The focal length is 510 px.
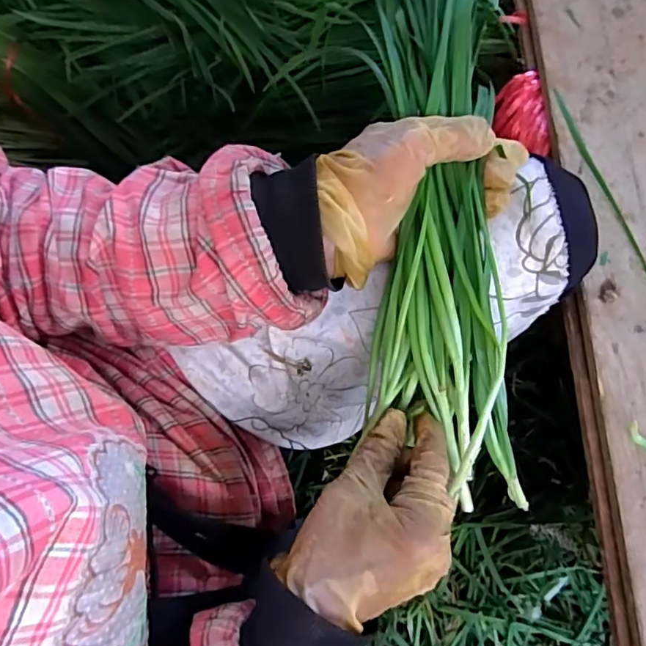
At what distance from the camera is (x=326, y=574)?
0.765 feet

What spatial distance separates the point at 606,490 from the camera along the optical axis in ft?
1.08

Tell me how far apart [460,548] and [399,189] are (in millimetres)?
389

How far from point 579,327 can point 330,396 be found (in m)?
0.20

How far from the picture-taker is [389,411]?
0.28 meters

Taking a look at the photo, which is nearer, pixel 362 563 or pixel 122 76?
pixel 362 563

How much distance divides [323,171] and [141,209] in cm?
9.8

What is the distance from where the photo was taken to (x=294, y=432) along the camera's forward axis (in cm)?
38.1

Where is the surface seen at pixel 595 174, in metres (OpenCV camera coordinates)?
(0.215, -0.116, 0.387)

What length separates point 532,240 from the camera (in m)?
0.30

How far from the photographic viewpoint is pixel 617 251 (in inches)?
14.34

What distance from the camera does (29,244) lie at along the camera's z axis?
27.9 centimetres

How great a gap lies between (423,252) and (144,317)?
0.16 metres

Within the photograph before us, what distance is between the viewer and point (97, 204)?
28.3 cm

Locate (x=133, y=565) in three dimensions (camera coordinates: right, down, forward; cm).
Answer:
(-8.5, 11.1, 23.5)

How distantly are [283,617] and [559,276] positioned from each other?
0.820 ft

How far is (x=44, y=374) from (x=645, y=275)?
39.1 centimetres

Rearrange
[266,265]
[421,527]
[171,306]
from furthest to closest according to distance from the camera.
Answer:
1. [171,306]
2. [266,265]
3. [421,527]

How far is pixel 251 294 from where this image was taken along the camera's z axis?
0.891 feet

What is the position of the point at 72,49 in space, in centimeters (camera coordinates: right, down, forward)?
(-25.0, -27.4, 54.9)

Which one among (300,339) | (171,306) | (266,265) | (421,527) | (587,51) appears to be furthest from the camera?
(587,51)

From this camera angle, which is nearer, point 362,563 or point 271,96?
point 362,563

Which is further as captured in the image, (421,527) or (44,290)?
(44,290)
